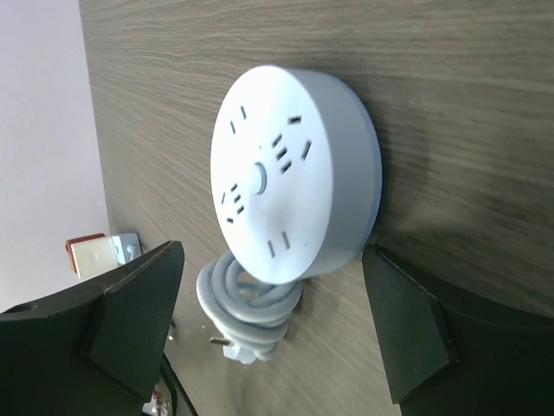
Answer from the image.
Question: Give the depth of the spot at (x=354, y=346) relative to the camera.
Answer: About 7.0 in.

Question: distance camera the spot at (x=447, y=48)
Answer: About 4.5 in.

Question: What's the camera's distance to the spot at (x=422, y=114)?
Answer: About 4.9 in.

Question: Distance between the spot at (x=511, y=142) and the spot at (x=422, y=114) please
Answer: About 1.2 in.

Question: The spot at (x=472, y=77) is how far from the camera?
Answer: About 4.3 in.

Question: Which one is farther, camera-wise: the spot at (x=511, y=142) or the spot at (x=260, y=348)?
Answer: The spot at (x=260, y=348).

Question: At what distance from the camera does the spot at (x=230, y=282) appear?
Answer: About 7.3 in.

